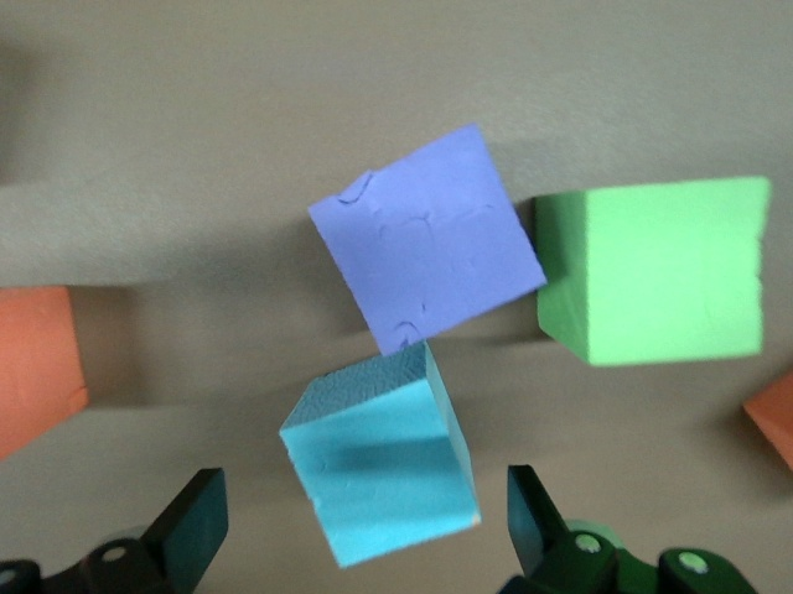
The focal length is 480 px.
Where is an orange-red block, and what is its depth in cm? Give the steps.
Location: (42, 383)
Edges: (43, 287), (43, 431)
Apparent size = 431 − 287 = 144 px
True size ≈ 6.5 cm
Depth = focal length × true size / apparent size = 480 × 6.5 / 144 = 21.7 cm
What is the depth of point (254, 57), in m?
0.21
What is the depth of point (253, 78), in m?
0.21
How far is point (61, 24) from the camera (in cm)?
20.9
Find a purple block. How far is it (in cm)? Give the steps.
Location: (425, 238)
Edges: (345, 280), (510, 203)
Apparent size = √((510 − 345)² + (280 − 203)²) = 182 px
True size ≈ 6.1 cm
Depth = focal length × true size / apparent size = 480 × 6.1 / 182 = 16.1 cm
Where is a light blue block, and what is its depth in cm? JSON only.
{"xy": [373, 436], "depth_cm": 17.4}
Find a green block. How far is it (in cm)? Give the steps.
Location: (651, 266)
Edges: (650, 184), (661, 361)
Apparent size = √((661 − 650)² + (361 − 184)²) = 177 px
True size ≈ 6.0 cm
Depth = focal length × true size / apparent size = 480 × 6.0 / 177 = 16.3 cm
